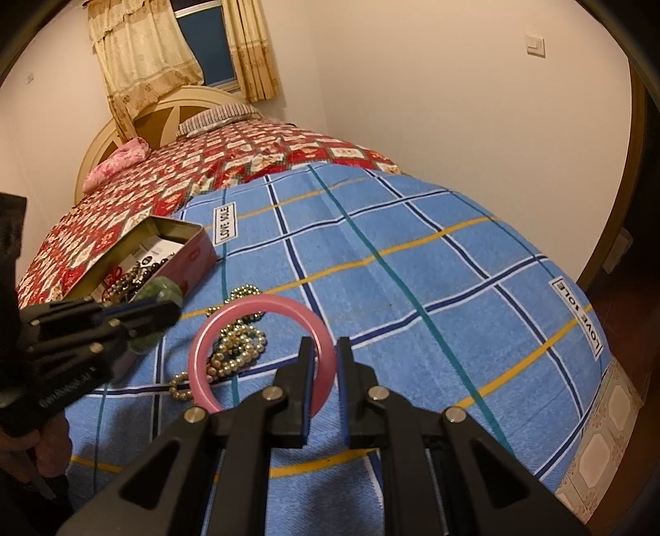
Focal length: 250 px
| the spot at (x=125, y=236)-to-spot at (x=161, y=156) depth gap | 94.1 cm. |
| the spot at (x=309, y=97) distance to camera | 196.2 cm. |
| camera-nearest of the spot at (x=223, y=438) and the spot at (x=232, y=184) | The spot at (x=223, y=438). |
